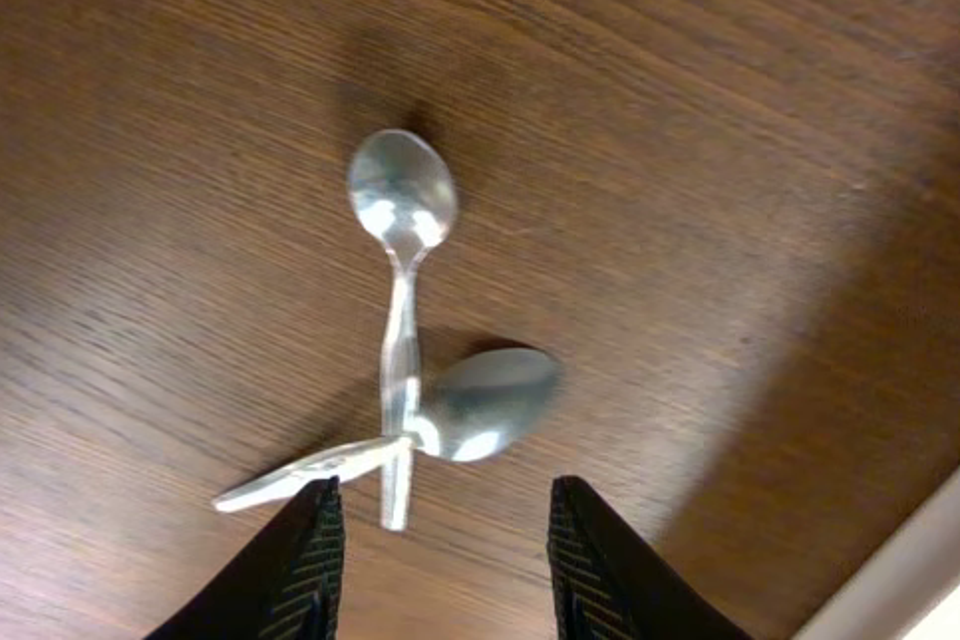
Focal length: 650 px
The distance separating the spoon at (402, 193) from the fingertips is 0.087 m.
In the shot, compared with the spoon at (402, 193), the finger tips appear lower.
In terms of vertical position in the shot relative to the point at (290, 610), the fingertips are further up.
